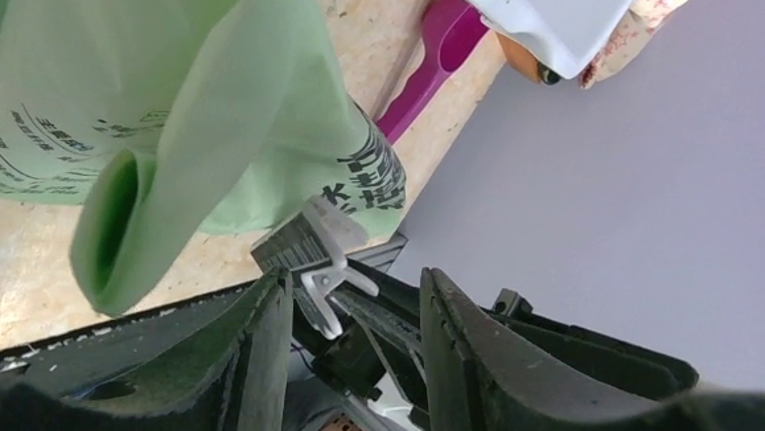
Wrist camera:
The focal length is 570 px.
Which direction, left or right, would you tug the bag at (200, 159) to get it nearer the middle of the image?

right

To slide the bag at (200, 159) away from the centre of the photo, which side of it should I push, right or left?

right

